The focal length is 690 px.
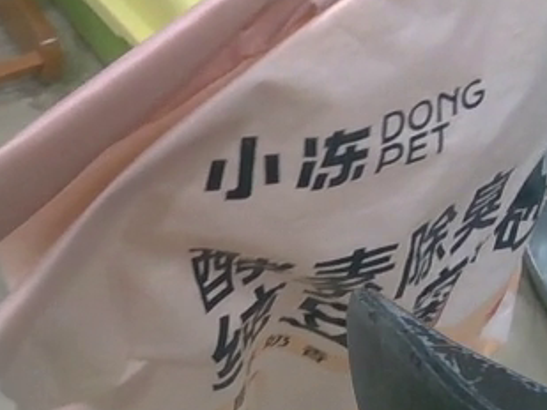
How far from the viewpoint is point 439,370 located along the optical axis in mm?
102

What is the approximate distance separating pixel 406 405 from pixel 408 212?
5.7cm

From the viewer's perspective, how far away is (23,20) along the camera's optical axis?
0.412m

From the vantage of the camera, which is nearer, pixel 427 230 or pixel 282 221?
pixel 282 221

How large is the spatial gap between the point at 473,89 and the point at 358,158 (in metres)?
0.031

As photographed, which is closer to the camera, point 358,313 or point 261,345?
point 358,313

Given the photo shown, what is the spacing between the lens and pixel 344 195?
0.479 feet

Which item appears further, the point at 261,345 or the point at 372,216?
the point at 261,345

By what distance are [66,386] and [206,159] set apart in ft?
0.200

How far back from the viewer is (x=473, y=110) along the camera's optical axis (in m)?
0.153

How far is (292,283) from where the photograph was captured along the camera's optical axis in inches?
6.45

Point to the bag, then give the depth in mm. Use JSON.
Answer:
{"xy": [340, 205], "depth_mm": 147}

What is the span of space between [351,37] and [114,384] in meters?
0.095

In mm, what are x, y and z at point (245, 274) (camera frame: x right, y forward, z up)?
(-7, 153, -15)

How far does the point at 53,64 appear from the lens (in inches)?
16.17

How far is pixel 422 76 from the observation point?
14.0 centimetres

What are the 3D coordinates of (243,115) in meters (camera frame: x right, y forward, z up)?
(-0.006, 0.123, 0.016)

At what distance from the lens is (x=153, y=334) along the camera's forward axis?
150mm
